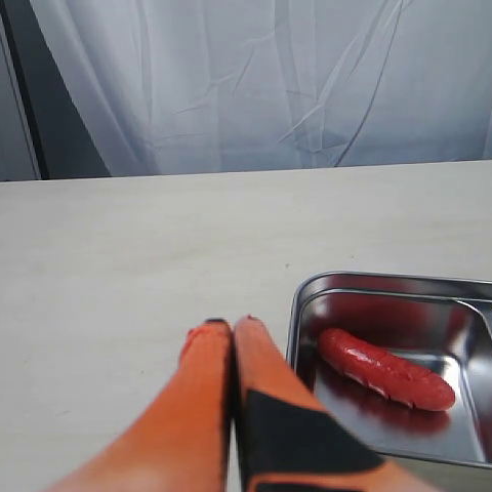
Teleop here, how wide is the sausage at (408, 383) so I can set the jaws?
Answer: 1.1 inches.
